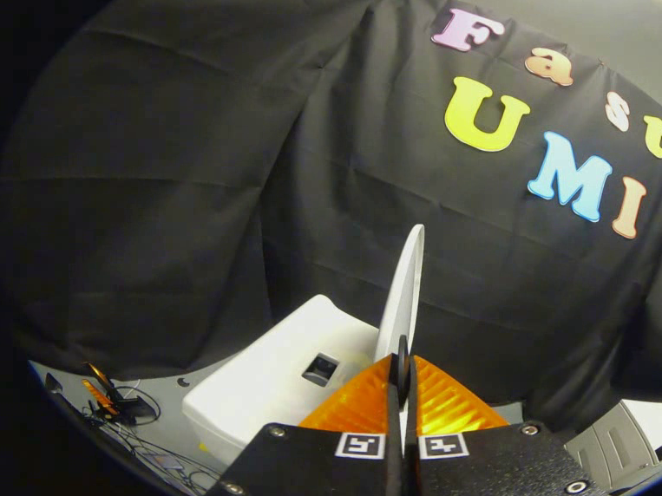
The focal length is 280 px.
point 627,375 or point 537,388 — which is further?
point 537,388

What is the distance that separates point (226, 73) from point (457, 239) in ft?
3.175

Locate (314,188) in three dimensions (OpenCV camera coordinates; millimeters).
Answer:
(-64, -236, 983)

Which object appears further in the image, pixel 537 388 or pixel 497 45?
pixel 537 388

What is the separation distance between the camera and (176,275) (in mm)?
737

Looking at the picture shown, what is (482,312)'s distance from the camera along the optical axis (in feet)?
3.005

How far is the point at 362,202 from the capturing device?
3.253 feet

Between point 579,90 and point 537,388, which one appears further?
point 537,388

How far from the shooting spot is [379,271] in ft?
3.281

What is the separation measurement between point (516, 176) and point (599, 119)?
62.5 cm

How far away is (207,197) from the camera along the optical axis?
0.761 m

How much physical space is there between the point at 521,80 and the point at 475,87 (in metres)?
0.251

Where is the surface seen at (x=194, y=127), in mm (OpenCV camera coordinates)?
(-382, -341, 623)

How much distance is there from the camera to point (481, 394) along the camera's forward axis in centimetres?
99.4

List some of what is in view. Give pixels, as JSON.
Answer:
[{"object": "white toilet lid", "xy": [404, 290]}, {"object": "white toilet tank", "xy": [272, 376]}, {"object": "white ribbed box", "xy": [632, 437]}]

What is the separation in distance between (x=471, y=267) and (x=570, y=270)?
42.9 cm

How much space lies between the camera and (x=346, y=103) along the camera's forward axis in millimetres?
926

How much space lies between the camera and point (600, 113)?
696 millimetres
